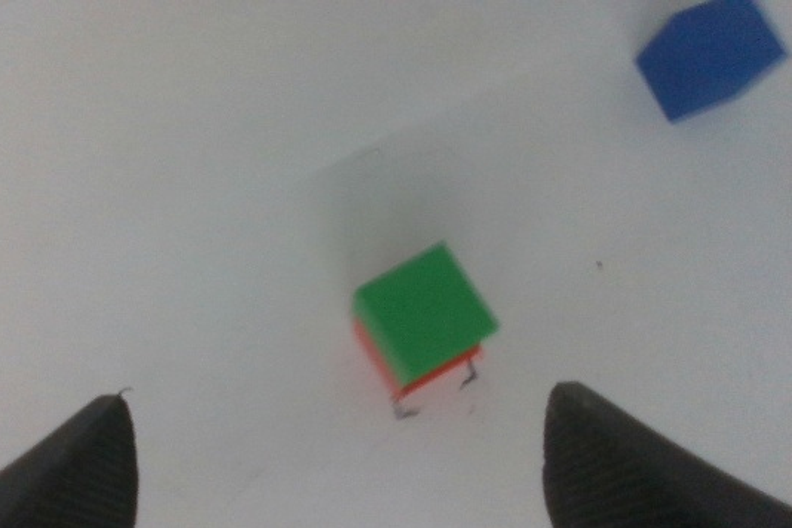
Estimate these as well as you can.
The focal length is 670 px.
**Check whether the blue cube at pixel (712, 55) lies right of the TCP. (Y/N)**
Y

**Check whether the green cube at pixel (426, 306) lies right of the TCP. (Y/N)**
Y

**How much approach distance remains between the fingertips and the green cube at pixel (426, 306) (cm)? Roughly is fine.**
18

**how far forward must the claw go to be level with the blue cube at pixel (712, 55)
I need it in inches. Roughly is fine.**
12

